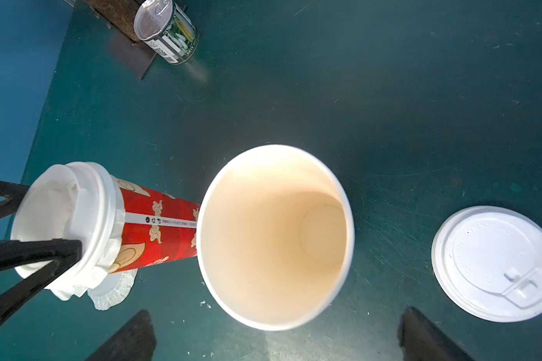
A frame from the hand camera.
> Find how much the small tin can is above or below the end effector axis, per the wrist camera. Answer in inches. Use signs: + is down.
-4.1
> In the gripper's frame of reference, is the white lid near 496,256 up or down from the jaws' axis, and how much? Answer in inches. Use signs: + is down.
2.6
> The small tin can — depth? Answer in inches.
14.8
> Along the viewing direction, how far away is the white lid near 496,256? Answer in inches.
8.7
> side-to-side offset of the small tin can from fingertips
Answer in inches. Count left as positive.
6.1
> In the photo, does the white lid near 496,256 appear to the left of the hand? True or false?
false
